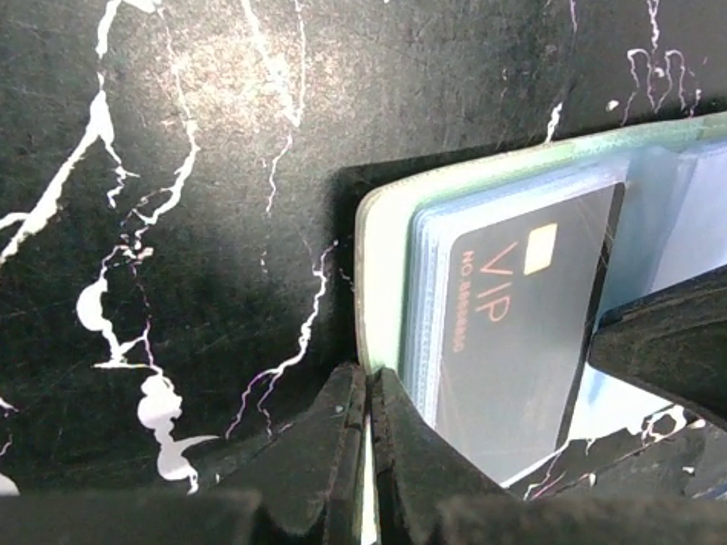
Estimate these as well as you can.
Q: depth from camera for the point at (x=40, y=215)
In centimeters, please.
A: 10.3 centimeters
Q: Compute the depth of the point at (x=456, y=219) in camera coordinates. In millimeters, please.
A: 131 millimeters
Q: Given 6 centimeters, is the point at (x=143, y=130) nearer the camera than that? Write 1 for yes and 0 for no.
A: 0
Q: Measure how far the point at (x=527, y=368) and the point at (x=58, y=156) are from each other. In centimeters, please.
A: 11.5 centimeters
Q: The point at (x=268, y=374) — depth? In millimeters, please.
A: 140 millimeters
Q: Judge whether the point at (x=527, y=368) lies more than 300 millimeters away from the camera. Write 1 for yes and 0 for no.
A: 0
